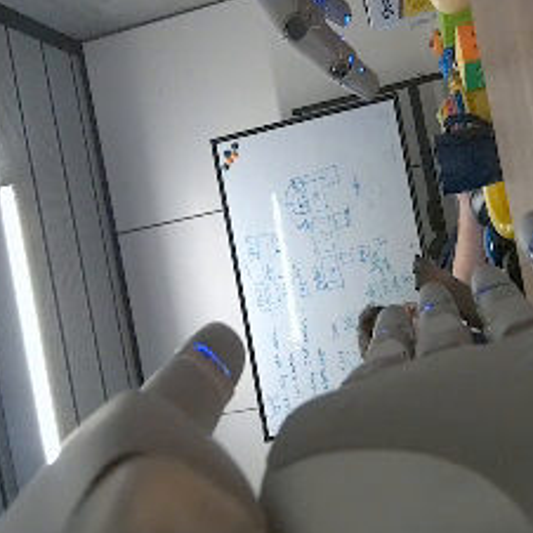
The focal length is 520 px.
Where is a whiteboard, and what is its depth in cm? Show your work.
Position in the image: (317, 199)
Edges: (239, 285), (415, 253)
Size in the image = √((415 − 239)² + (285 − 253)²) = 179 px
Physical size ≈ 71.8 cm
Distance from the camera = focal length × physical size ÷ size in the image = 520 × 71.8 ÷ 179 = 208.6 cm
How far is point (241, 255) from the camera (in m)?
2.13
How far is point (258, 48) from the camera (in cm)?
232.1
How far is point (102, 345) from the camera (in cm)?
220.6
